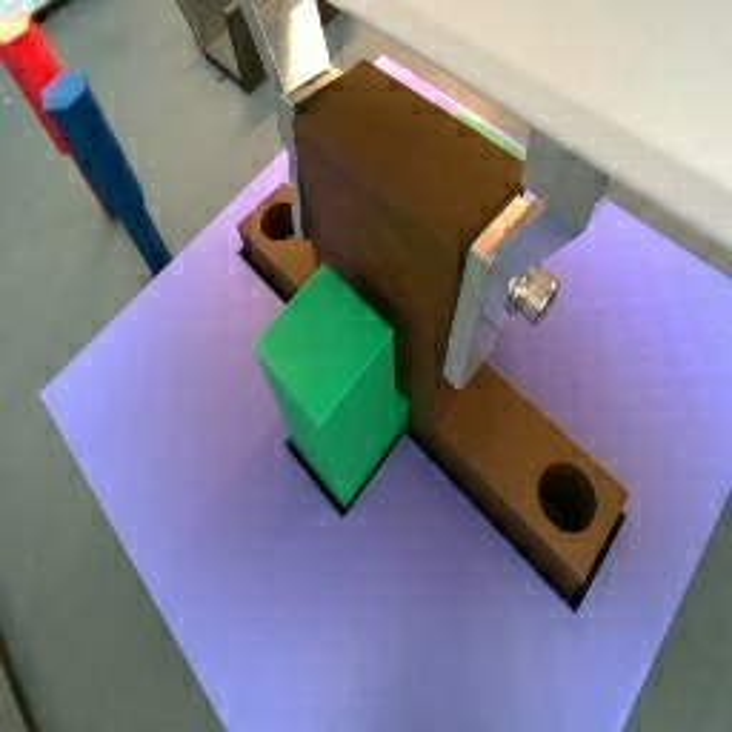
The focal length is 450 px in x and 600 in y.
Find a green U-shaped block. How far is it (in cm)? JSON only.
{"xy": [327, 358], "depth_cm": 13.1}
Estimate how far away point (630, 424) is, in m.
0.170
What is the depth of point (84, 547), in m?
0.228
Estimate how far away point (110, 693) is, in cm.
20.1
